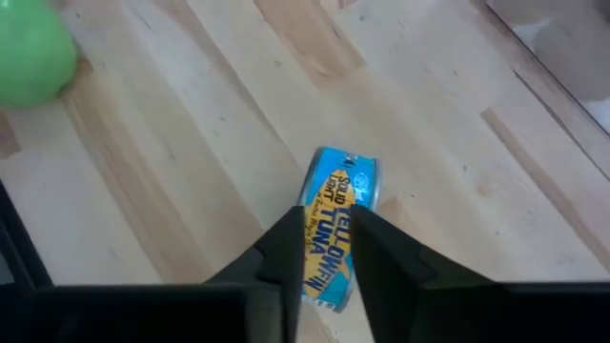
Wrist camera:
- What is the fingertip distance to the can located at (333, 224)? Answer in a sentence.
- The distance separating the can located at (333, 224) from the fingertips is 2.5 centimeters.
